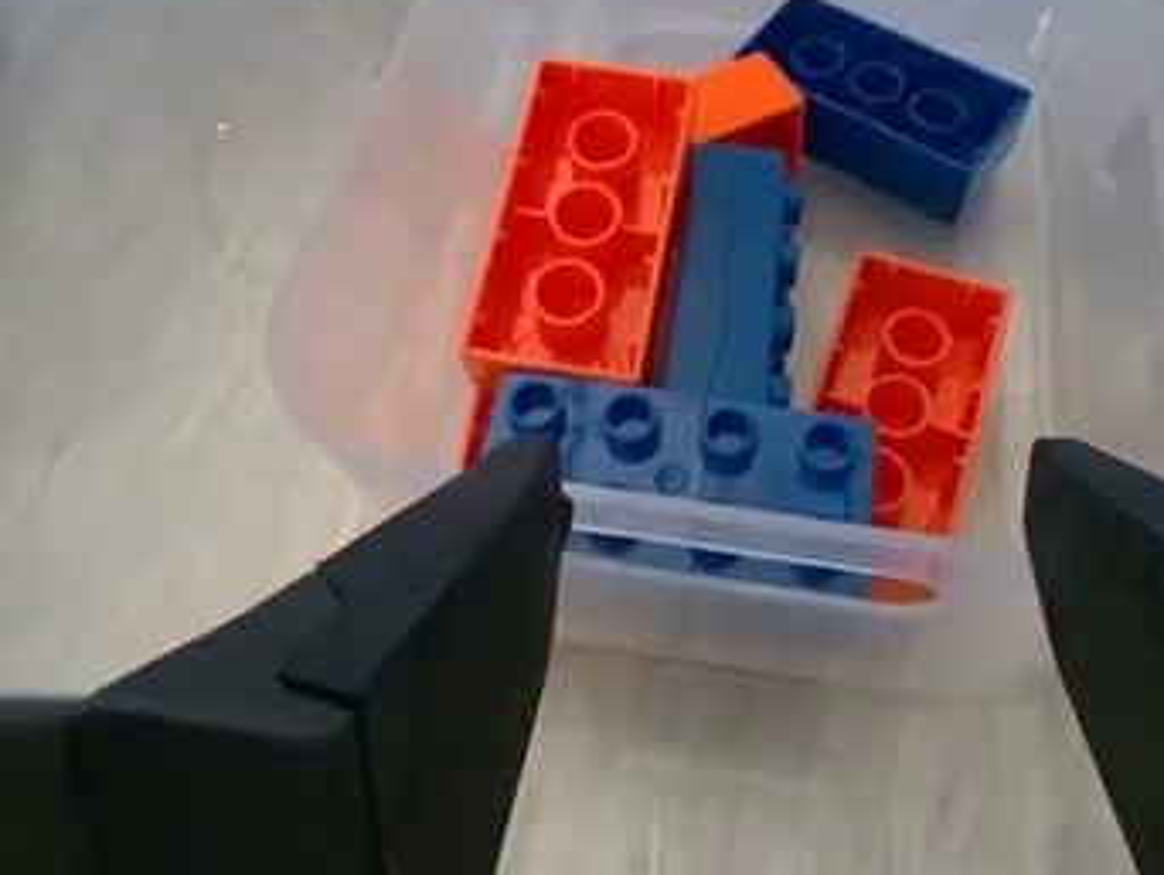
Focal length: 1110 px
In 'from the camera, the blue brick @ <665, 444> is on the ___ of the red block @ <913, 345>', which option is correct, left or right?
Left.
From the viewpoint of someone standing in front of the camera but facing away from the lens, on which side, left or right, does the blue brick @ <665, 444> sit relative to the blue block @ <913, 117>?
Left.
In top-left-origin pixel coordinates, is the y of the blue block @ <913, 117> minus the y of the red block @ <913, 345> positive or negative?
Negative.
